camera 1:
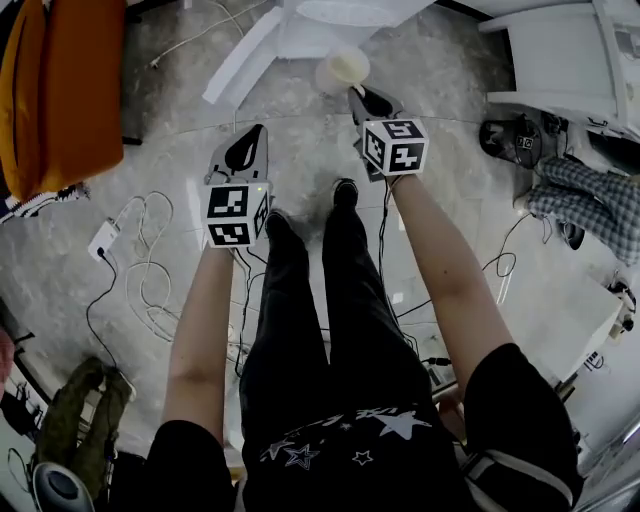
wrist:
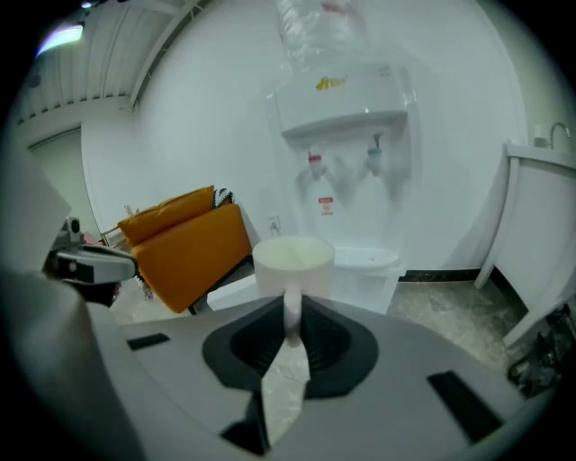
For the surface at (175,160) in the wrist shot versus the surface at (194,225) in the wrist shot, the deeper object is the surface at (175,160) in the wrist shot.
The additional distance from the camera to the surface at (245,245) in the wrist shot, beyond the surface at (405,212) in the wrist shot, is 761mm.
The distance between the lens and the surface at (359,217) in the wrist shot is 291mm.
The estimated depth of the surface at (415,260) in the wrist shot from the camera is 573mm.
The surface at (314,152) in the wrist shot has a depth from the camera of 234mm.
